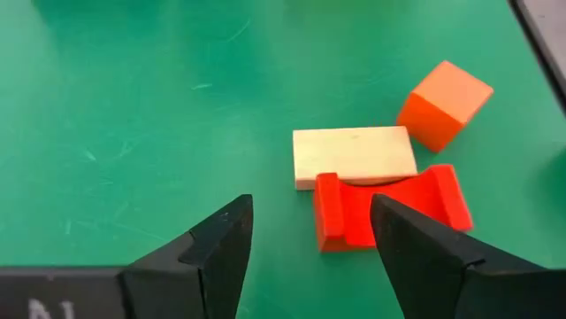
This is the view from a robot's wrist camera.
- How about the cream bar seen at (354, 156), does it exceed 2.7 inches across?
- No.
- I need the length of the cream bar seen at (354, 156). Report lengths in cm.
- 5.9 centimeters.
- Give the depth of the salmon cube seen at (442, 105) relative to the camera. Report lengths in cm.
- 13.7 centimeters.
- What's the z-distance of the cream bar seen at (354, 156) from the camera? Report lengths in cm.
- 14.2 centimeters.
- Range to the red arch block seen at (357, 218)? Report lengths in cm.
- 13.1 centimeters.
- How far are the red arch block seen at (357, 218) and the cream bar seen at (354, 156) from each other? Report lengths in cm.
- 3.1 centimeters.
